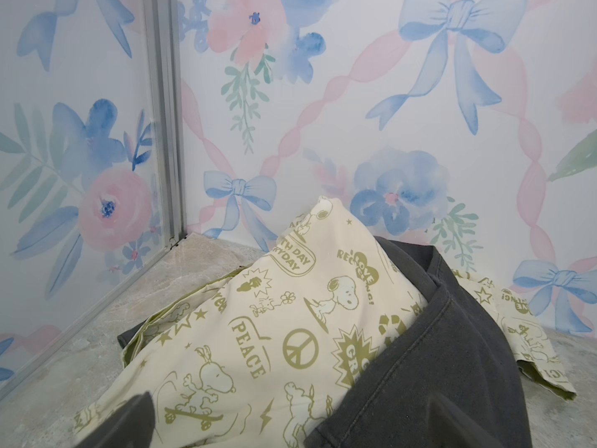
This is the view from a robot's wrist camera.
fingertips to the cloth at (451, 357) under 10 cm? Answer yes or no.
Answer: No.
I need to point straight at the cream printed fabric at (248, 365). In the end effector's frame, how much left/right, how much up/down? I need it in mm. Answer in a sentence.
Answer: To line the gripper up with the cream printed fabric at (248, 365) in its own frame, it should move 31 mm left and 99 mm down.
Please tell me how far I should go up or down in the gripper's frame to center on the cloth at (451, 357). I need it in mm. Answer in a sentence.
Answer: The up/down offset of the cloth at (451, 357) from the tool axis, in the gripper frame, is 110 mm down.
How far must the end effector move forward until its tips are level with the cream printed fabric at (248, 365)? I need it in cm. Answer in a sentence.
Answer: Projected onto the approach axis, the distance from the fingertips to the cream printed fabric at (248, 365) comes to 10.6 cm.
